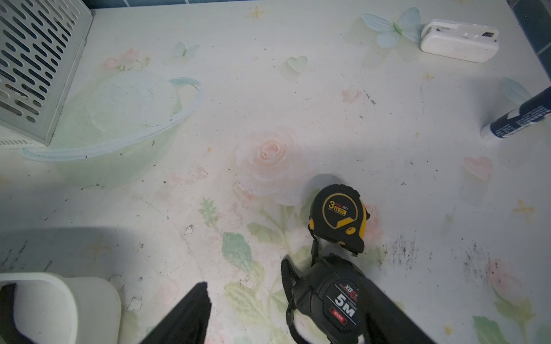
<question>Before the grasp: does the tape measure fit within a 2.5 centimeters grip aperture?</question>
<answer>No</answer>
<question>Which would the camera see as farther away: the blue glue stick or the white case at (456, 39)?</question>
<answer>It would be the white case.</answer>
